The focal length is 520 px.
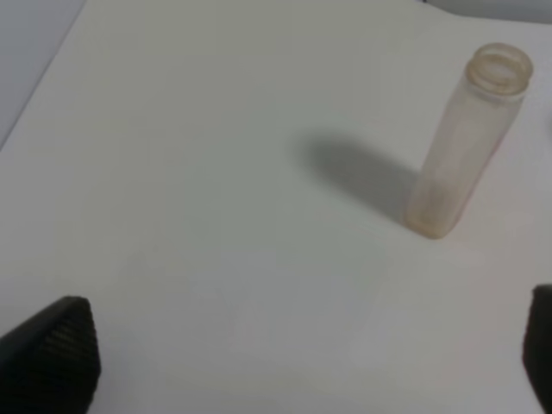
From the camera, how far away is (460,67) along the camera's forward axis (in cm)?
50.8

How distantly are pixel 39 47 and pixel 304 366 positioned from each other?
0.37 meters

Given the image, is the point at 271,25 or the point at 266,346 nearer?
the point at 266,346

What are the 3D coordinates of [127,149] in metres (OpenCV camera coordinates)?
(-0.120, -0.044, 0.425)

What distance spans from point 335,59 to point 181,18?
0.17 m

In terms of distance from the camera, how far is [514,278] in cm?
35.3

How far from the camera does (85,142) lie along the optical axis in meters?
0.43

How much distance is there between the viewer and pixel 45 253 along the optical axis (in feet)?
1.17

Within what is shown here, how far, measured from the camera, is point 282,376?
0.30 m

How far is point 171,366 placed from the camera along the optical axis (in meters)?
0.31

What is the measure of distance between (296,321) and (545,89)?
34.0cm

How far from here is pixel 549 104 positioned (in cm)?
47.7

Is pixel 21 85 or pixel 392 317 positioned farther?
pixel 21 85

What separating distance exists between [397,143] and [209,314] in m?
0.22

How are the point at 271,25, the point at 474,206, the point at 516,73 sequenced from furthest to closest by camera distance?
the point at 271,25, the point at 474,206, the point at 516,73

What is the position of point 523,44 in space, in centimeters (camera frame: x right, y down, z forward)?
(25.0, -16.1, 53.4)

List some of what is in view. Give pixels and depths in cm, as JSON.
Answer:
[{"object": "bottle", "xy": [465, 147], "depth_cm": 32.1}]

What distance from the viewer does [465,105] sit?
11.96 inches
